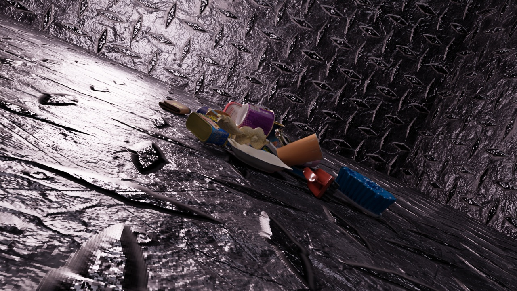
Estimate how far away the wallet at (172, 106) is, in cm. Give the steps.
Edge pixels: (160, 101), (189, 113)
Real span across the line of sight ≈ 11.5 cm
Apparent span = √((189 − 160)² + (113 − 101)²) = 31 px
Focal length ≈ 370 px
Distance from the camera = focal length × real span ÷ apparent span = 370 × 11.5 ÷ 31 = 137.3 cm
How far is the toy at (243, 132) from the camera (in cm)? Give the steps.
Edge pixels: (217, 123), (269, 141)
Real span across the line of sight ≈ 14.5 cm
Apparent span = √((269 − 217)² + (141 − 123)²) = 55 px
Distance from the camera = focal length × real span ÷ apparent span = 370 × 14.5 ÷ 55 = 97.5 cm
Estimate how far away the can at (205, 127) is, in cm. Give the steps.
Edge pixels: (185, 123), (230, 135)
Real span across the line of sight ≈ 12.7 cm
Apparent span = √((230 − 185)² + (135 − 123)²) = 47 px
Distance from the camera = focal length × real span ÷ apparent span = 370 × 12.7 ÷ 47 = 100.0 cm
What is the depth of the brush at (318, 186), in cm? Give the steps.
Edge pixels: (303, 168), (334, 192)
Real span across the line of sight ≈ 10.1 cm
Apparent span = √((334 − 303)² + (192 − 168)²) = 39 px
Distance from the camera = focal length × real span ÷ apparent span = 370 × 10.1 ÷ 39 = 95.8 cm
